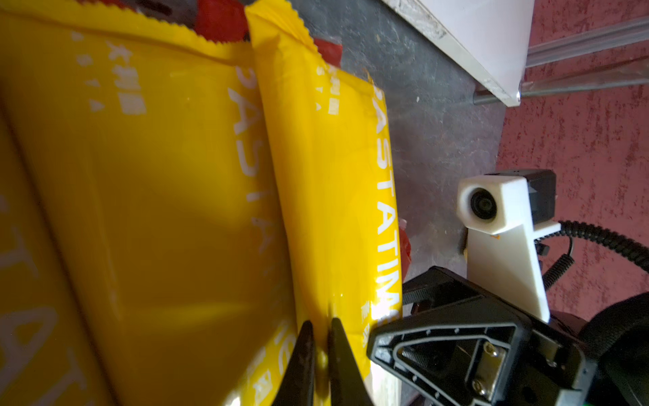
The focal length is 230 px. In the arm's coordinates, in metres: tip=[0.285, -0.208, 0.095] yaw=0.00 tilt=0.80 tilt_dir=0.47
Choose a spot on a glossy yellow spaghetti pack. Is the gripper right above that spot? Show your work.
Glossy yellow spaghetti pack: at (325, 116)
Spot straight below the gripper: (320, 333)
Offset right in the image ≈ 0.008 m
Offset up in the image ≈ 0.082 m
Image right, in the arm's axes = (cos(yaw), sin(yaw)) = (cos(0.00), sin(0.00)) = (1.000, 0.000)
Image up, in the arm's axes = (-sin(yaw), cos(yaw)) = (0.000, 1.000)
Move = offset right × image right + offset up × image up = 0.008 × (1.000, 0.000) + 0.082 × (0.000, 1.000) = (0.008, 0.082) m
Goal = tip + move = (0.285, -0.208) + (0.008, 0.082) = (0.293, -0.126) m
Length of the move = √(0.008² + 0.082²) = 0.082 m
Lined up (within 0.02 m)? 0.082 ≥ 0.02, so no
